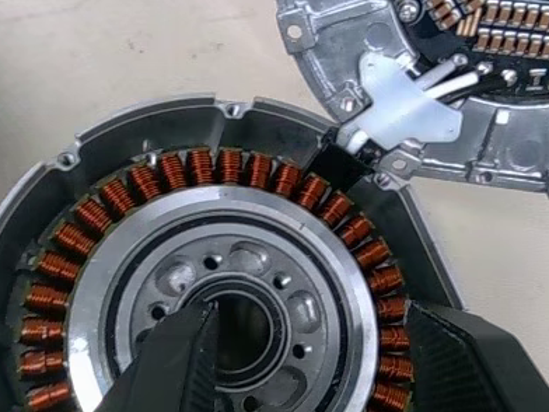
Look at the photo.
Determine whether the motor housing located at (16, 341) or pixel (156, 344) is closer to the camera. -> Pixel (156, 344).
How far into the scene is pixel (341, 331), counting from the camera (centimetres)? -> Approx. 11.0 centimeters.
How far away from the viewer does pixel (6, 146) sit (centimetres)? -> Approx. 13.0 centimeters.
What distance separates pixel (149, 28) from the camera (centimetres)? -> Approx. 14.9 centimeters.
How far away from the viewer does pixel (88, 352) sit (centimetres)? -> Approx. 9.7 centimeters.
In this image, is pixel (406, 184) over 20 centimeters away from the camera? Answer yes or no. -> No.
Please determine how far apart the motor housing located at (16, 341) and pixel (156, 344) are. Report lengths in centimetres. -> Approx. 3.7 centimeters.
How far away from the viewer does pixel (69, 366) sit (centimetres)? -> Approx. 9.6 centimeters.
